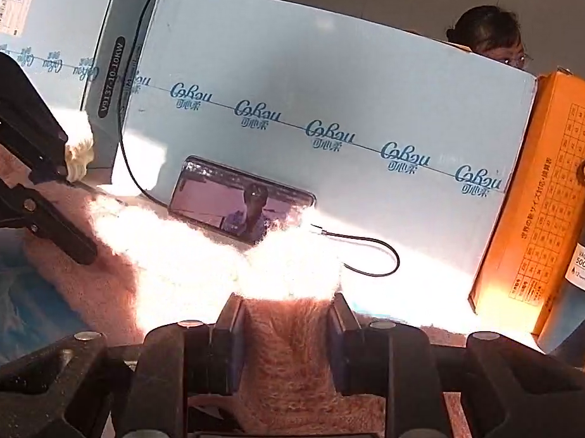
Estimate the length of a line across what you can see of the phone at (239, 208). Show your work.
Actual span ≈ 7.3 cm
Edge pixels: (231, 236), (251, 174)
Span in the image = √((251 − 231)² + (236 − 174)²) = 65 px
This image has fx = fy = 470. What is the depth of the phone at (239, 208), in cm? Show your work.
Distance = focal length × actual span / span in the image = 470 × 7.3 / 65 = 52.8 cm
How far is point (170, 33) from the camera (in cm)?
53.9
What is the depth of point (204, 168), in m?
0.54
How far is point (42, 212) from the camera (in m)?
0.23
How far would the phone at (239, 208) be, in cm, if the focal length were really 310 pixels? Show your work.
Distance = focal length × actual span / span in the image = 310 × 7.3 / 65 = 34.8 cm
